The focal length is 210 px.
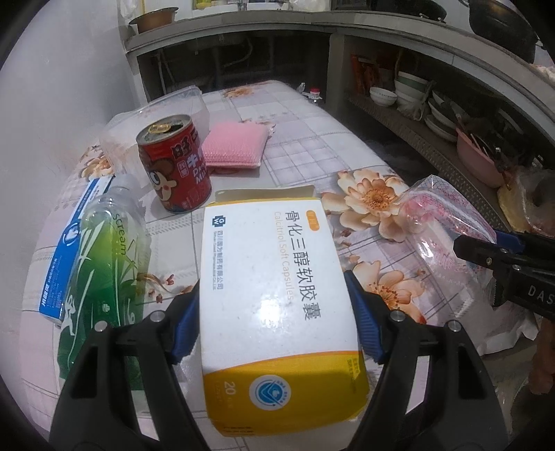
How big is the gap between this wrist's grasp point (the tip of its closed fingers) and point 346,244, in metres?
0.09

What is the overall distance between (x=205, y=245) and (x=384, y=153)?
1.21 meters

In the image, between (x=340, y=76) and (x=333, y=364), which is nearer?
(x=333, y=364)

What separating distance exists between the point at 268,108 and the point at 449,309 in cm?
45.6

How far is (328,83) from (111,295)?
1192 millimetres

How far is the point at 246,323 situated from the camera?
0.272 ft

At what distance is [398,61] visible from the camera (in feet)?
2.46

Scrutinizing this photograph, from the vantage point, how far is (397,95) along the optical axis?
716 millimetres

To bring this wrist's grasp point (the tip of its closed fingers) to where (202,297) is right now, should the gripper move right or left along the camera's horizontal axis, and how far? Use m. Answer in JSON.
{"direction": "left", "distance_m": 0.035}

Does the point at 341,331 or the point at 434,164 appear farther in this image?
the point at 434,164

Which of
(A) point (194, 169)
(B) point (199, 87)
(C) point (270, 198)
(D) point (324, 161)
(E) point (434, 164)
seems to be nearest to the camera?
(C) point (270, 198)

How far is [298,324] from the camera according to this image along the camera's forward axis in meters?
0.08

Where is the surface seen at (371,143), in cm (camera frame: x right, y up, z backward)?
(55.1, 46.2, -112.2)

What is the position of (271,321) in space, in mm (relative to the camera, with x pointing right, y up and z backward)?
(-3, -43, -84)

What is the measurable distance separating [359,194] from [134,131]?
27.2 centimetres

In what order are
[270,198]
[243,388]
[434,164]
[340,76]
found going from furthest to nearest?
[340,76]
[434,164]
[270,198]
[243,388]

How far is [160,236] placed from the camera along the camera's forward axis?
19.8 centimetres

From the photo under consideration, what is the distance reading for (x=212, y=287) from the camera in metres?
0.09

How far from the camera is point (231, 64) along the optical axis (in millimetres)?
1049

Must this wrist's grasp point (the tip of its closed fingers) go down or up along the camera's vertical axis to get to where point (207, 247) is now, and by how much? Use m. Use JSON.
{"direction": "up", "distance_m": 0.022}

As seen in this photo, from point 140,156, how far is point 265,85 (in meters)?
0.52

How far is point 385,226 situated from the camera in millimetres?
200

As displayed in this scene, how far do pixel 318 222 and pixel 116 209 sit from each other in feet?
0.53

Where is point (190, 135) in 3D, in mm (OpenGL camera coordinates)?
(-80, 79, -173)

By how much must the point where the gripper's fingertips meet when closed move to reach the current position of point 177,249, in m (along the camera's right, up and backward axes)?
(-0.097, 0.008, -0.057)

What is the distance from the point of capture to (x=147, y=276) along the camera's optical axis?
0.552ft

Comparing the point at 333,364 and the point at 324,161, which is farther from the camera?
the point at 324,161
